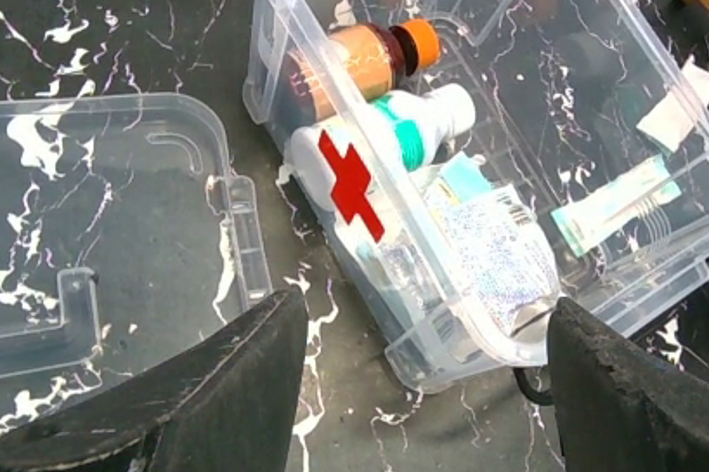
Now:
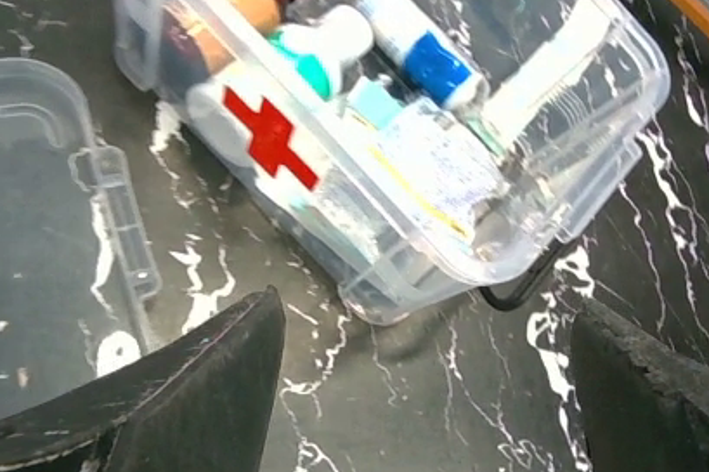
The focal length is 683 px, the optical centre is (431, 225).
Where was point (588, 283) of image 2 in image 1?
[676, 348]
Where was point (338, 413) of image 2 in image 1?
[423, 447]
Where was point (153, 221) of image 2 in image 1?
[271, 247]
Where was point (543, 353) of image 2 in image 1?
hidden
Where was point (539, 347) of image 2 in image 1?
hidden
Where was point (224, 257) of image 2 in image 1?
[330, 287]
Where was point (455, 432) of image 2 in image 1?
out of view
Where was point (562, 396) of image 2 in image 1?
hidden
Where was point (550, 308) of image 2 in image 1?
hidden
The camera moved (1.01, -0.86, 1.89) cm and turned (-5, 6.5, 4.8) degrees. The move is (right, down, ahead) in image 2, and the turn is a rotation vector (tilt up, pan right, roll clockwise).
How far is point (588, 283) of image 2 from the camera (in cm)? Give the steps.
In image 1: (676, 348)
Lens distortion: small
Without the rotation = (676, 348) rotated by (5, -6.5, -4.8) degrees = (596, 267)
Disparity in y = 267 − 283 = -16 px
Pixels from centre = 267 − 225 = 42 px
Depth = (focal length × move down − pixels from centre × move ahead) / disparity = (683 × (-0.86) − 42 × 1.89) / (-16) = (-587.38 − 79.38) / (-16) = -666.76 / (-16) = 41.7 cm
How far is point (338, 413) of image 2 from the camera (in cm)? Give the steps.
In image 1: (423, 447)
Lens distortion: small
Without the rotation = (423, 447) rotated by (5, -6.5, -4.8) degrees = (362, 387)
Disparity in y = 387 − 413 = -26 px
Pixels from centre = 387 − 225 = 162 px
Depth = (focal length × move down − pixels from centre × move ahead) / disparity = (683 × (-0.86) − 162 × 1.89) / (-26) = (-587.38 − 306.18) / (-26) = -893.56 / (-26) = 34.4 cm
